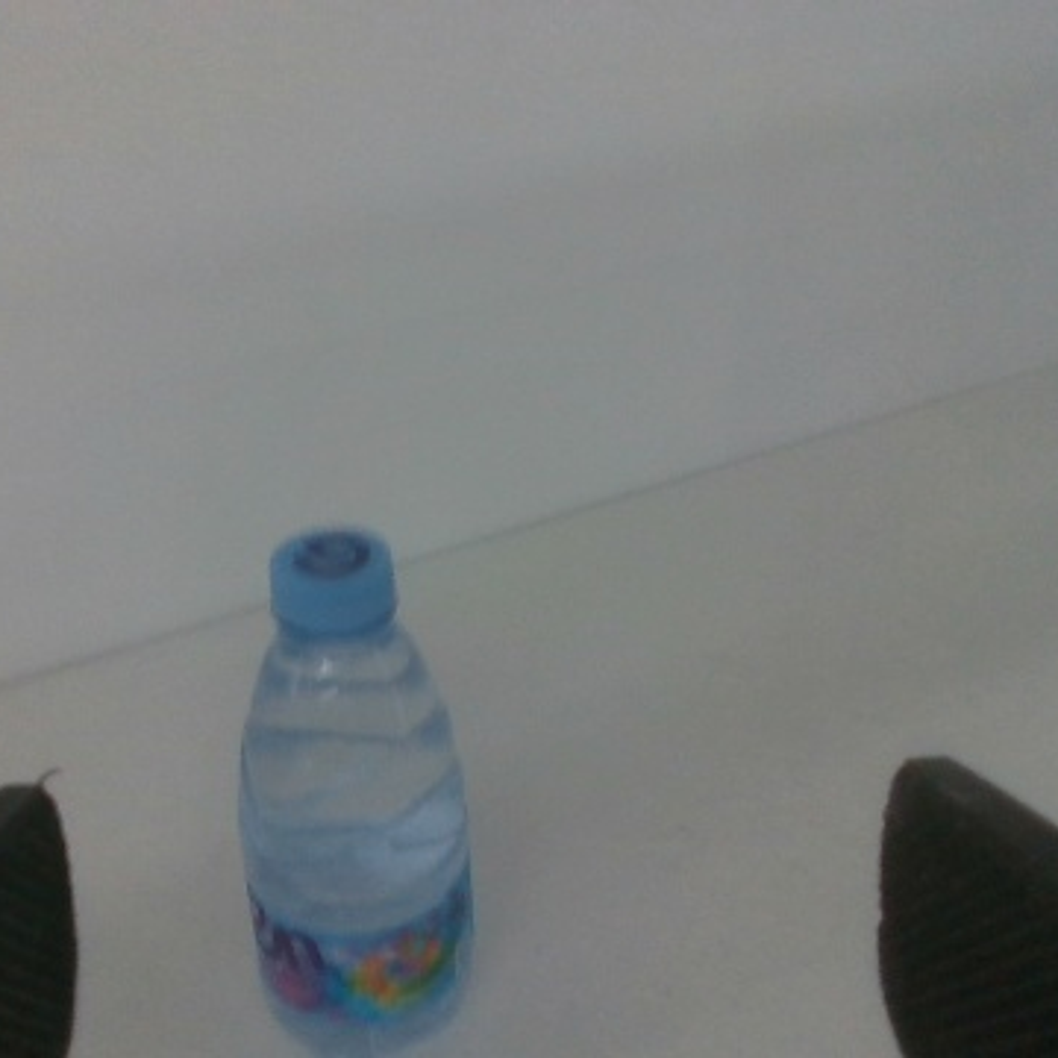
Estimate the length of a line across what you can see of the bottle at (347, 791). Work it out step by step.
Real size: about 6.0 cm
Opposite edges: (240, 799), (460, 784)
Size in pixels = sqrt((460 - 240)^2 + (799 - 784)^2) = 221 px
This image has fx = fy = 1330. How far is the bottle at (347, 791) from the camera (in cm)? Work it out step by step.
Distance from the camera = focal length * real size / size in pixels = 1330 * 6.0 / 221 = 36.1 cm
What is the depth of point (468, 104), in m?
0.547
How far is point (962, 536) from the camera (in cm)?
61.9
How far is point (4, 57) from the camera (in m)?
0.460
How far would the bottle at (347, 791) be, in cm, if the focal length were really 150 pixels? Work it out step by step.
Distance from the camera = focal length * real size / size in pixels = 150 * 6.0 / 221 = 4.1 cm
